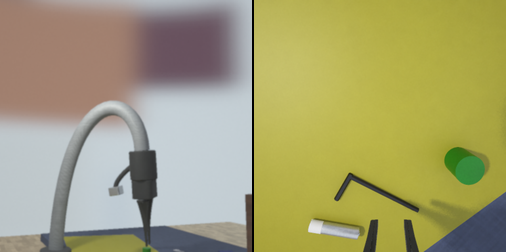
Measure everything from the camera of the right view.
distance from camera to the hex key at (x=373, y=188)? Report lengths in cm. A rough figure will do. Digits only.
18
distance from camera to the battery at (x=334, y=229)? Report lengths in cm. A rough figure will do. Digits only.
18
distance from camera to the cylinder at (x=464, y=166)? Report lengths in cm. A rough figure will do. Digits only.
16
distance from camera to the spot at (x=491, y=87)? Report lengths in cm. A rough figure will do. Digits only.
18
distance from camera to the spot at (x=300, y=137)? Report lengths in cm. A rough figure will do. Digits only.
18
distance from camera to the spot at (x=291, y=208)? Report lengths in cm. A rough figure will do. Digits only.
19
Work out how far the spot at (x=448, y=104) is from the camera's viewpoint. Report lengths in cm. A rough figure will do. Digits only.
18
